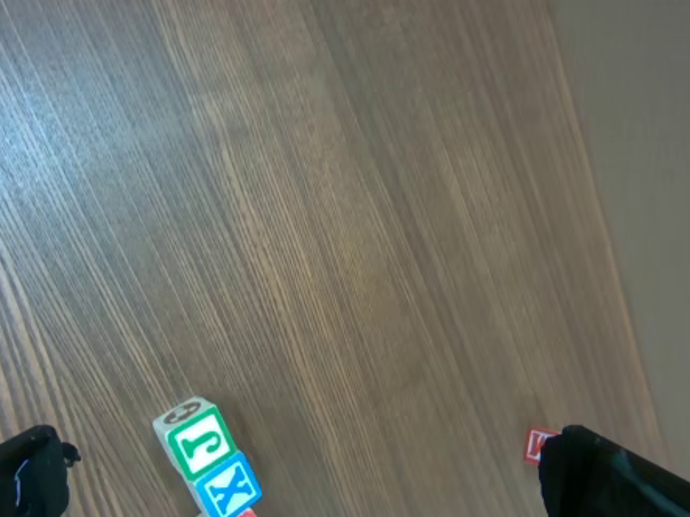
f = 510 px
What's the sideways correction so the jaws line up with the green-faced cube at <192, 430>? Report lengths in mm. -> Left 61 mm.
How much further along its pointing direction must the tool tip go to reach the level of the green-faced cube at <192, 430>? Report lengths in mm. -> 125 mm.
